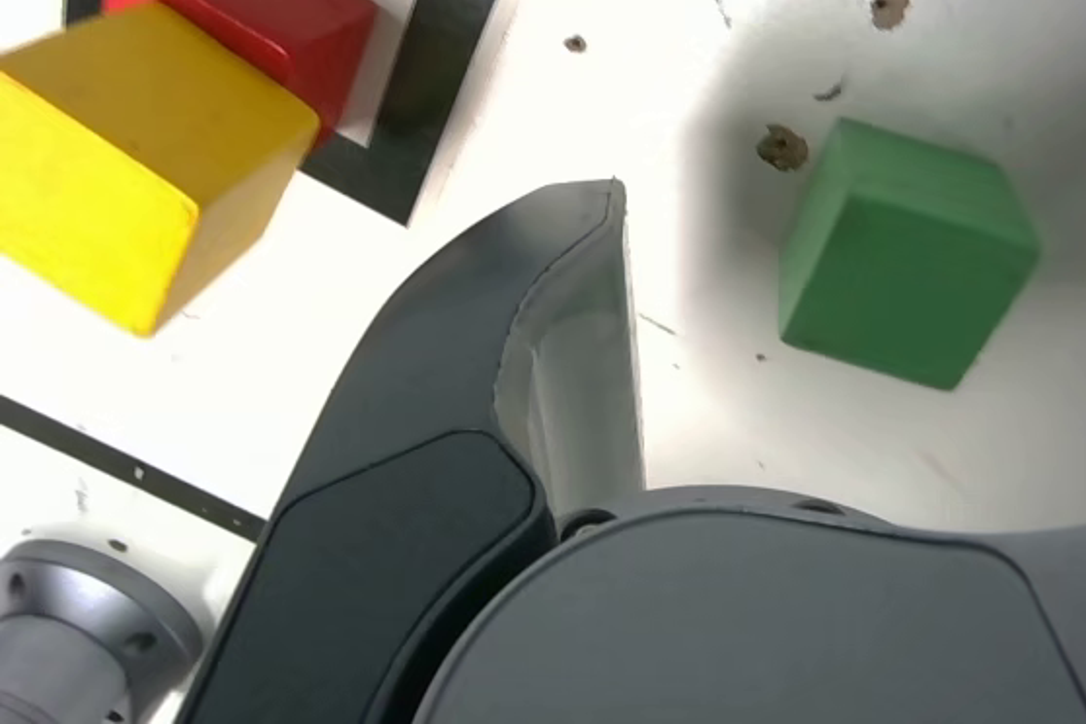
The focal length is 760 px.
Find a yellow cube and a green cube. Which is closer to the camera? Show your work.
Yellow cube: pixel (139, 162), depth ≈ 12.4 cm
Green cube: pixel (898, 250), depth ≈ 14.9 cm
Compare the depths: 12.4 < 14.9
Closer: yellow cube
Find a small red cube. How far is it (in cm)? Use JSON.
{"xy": [250, 2], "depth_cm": 15.8}
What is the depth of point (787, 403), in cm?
22.7
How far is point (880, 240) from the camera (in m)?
0.149
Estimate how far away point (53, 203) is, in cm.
13.0
